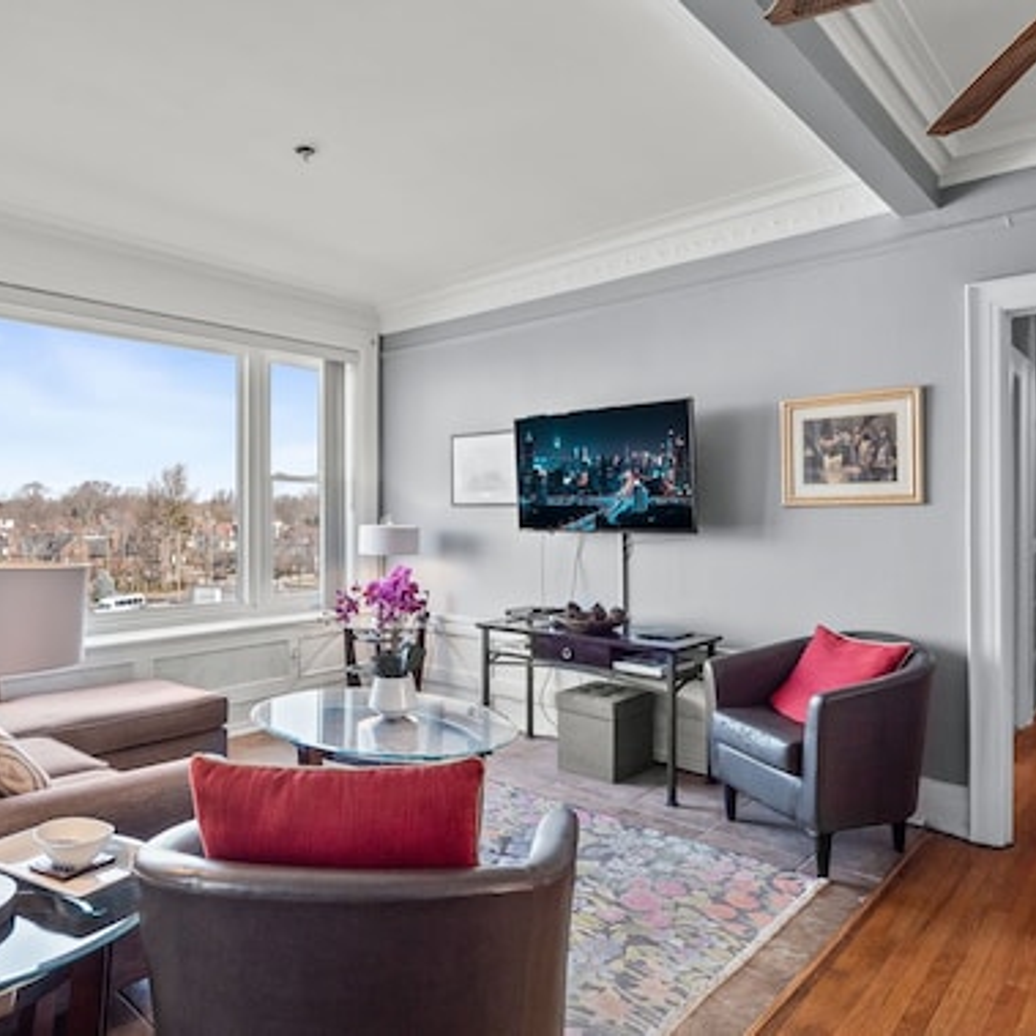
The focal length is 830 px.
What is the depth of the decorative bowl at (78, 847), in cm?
169.9
